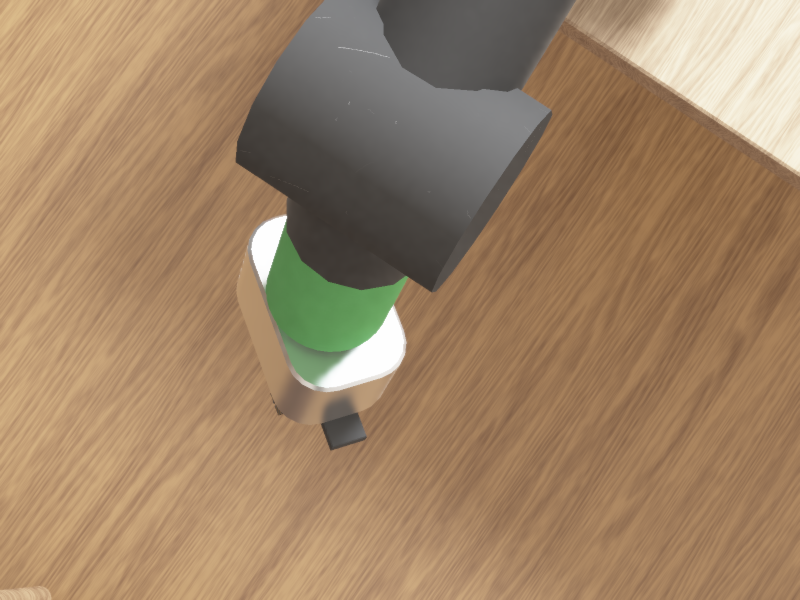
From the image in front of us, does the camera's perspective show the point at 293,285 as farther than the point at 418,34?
Yes

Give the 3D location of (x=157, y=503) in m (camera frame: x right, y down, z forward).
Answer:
(-0.279, 0.234, 1.845)

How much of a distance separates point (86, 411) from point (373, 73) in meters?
1.397

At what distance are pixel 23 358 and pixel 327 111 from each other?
141.3 centimetres

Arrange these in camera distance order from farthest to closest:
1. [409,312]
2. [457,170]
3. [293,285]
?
[409,312] > [293,285] > [457,170]

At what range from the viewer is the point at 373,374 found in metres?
0.687

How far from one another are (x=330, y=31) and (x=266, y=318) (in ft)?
0.643

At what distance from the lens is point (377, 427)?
185.9cm

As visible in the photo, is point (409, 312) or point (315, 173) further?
point (409, 312)

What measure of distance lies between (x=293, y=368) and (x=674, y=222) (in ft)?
4.189

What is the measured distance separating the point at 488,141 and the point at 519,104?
0.075ft

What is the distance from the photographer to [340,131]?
526mm

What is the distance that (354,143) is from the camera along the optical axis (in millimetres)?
526

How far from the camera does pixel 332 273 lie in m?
0.604

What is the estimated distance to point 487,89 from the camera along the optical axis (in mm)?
534

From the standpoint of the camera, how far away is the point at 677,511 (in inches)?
72.64

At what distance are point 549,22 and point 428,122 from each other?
0.180 feet

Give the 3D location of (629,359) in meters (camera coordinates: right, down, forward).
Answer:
(0.268, 0.069, 1.872)

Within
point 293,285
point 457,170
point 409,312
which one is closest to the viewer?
point 457,170

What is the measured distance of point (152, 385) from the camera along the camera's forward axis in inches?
73.46

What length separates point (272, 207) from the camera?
6.230 ft

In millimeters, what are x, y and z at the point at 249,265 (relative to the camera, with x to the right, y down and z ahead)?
(-66, -15, 699)

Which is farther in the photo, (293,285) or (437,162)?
(293,285)
